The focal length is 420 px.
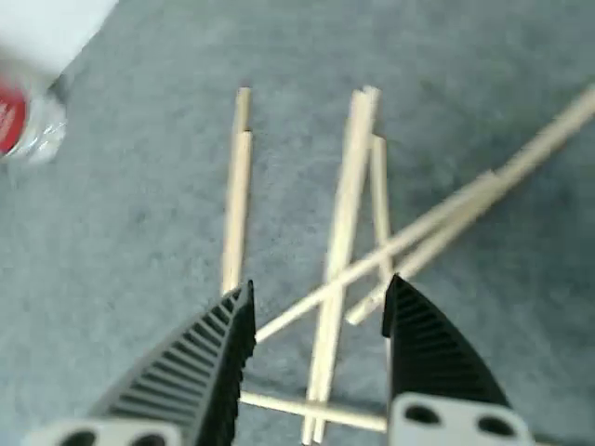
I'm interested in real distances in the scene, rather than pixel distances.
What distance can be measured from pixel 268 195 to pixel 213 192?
4.6 centimetres

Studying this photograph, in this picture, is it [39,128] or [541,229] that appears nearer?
[541,229]

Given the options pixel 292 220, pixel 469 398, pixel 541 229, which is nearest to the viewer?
pixel 469 398

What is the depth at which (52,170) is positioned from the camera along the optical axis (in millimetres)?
395

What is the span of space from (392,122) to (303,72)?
7.5 centimetres

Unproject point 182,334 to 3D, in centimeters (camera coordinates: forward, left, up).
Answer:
(10.1, 2.7, -2.7)

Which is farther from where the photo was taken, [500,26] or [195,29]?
[195,29]

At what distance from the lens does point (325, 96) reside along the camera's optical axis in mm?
262

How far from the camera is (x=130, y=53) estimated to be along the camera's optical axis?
0.370 metres

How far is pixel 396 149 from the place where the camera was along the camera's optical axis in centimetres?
23.2

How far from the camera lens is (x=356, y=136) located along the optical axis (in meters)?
0.246

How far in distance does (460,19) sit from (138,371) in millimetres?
234

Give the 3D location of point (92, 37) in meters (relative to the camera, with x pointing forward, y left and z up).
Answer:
(0.406, 0.196, 0.180)

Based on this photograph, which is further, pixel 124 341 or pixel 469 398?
pixel 124 341

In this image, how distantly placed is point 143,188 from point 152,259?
0.194ft

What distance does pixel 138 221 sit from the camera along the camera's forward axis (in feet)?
1.061

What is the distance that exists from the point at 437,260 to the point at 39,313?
1.098 ft

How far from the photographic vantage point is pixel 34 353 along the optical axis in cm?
35.6

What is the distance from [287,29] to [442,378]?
10.36 inches

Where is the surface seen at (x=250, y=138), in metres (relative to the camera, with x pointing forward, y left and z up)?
(0.284, 0.031, 0.058)

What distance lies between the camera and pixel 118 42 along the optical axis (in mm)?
382

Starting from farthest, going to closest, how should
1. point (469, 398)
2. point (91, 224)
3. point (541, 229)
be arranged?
point (91, 224), point (541, 229), point (469, 398)

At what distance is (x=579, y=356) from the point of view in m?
0.173
